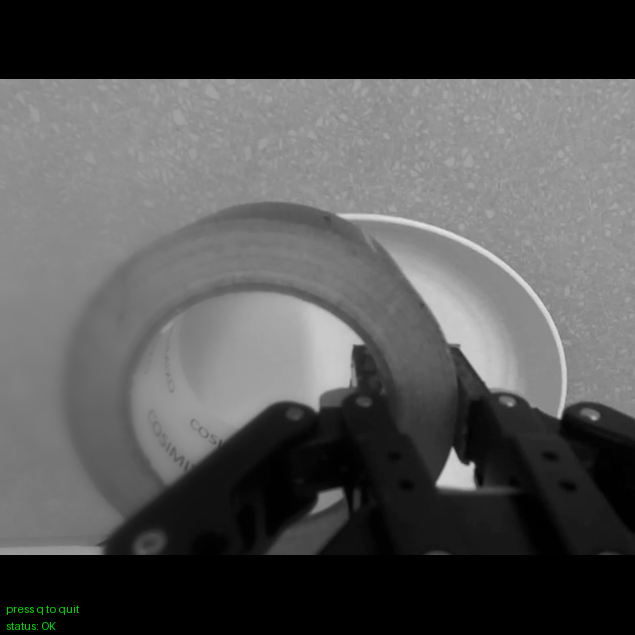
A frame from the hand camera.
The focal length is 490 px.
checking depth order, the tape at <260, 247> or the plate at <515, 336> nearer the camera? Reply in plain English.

Should be the tape.

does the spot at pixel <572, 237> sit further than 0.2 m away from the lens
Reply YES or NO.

YES

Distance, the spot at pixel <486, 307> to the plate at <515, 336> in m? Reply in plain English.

approx 0.026 m

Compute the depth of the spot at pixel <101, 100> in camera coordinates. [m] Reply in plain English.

I'd estimate 0.244 m.

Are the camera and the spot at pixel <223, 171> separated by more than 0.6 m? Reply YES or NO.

NO

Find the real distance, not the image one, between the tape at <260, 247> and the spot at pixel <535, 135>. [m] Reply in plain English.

Looks like 0.181 m.

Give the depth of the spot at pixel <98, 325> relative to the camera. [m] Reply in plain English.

Somewhere near 0.134 m.

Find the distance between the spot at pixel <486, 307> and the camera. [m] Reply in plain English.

It's roughly 0.278 m from the lens.

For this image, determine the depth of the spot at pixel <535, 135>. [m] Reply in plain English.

About 0.241 m from the camera.

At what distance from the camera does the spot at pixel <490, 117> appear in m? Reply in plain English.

The depth is 0.238 m.

